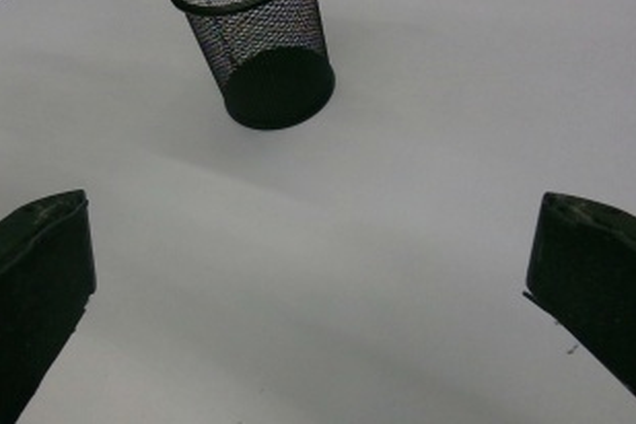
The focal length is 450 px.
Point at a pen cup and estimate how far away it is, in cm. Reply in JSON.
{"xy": [289, 85], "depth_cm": 28.4}
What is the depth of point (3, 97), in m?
0.42
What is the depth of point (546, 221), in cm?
8.0
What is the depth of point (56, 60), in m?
0.43
